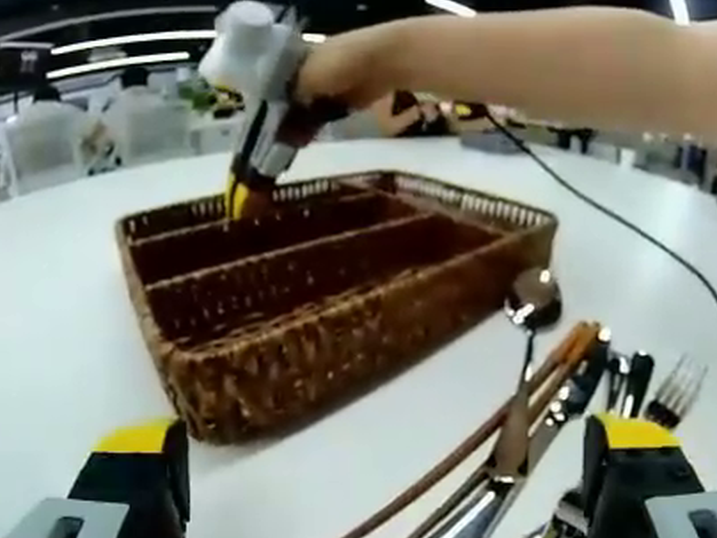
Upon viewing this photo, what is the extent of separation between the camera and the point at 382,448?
15.4 cm

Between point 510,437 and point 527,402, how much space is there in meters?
0.030

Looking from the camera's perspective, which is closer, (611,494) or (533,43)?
(611,494)

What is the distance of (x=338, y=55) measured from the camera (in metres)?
0.263

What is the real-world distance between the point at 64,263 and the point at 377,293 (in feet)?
1.159

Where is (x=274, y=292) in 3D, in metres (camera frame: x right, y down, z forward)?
(-0.055, 0.015, 0.240)

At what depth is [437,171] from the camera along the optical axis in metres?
0.755

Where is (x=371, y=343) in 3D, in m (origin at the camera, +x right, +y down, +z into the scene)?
(0.007, 0.038, 0.188)

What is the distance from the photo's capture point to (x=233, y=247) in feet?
0.974

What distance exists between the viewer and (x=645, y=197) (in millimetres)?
733

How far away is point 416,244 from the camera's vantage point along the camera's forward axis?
0.314 metres

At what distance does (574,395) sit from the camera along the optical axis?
0.176 metres

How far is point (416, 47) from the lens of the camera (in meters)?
0.247

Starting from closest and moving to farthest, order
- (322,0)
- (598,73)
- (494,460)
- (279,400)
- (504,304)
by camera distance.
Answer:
(494,460) < (279,400) < (598,73) < (504,304) < (322,0)

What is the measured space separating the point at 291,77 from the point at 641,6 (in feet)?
14.038

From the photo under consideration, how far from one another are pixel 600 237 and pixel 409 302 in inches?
14.82

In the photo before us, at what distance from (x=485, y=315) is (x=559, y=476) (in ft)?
0.459

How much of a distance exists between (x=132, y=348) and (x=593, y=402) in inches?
10.96

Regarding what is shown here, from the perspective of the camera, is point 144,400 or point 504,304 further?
point 504,304

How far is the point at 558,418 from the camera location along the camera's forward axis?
6.40 inches

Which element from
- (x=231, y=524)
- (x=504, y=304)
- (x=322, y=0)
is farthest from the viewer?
(x=322, y=0)

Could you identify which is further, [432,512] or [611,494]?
[432,512]

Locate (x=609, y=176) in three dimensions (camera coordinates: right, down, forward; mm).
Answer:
(789, -289, 970)
